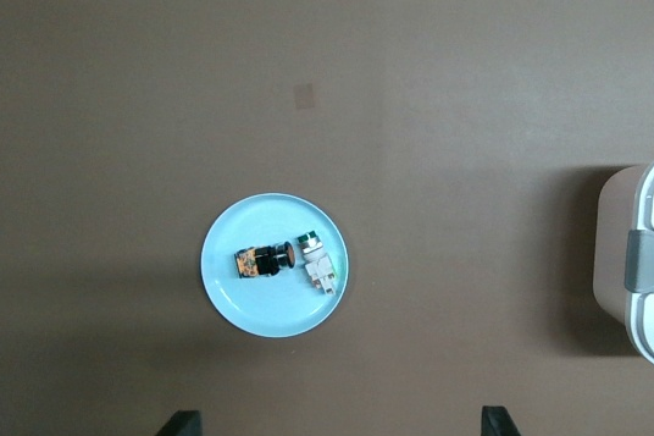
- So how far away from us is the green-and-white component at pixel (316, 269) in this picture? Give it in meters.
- 0.580 meters
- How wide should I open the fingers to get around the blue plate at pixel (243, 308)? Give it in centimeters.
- 18.8 centimeters
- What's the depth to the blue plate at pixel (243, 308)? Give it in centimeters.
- 61.4 centimeters
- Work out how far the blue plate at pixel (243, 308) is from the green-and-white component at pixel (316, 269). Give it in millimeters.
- 117 millimeters
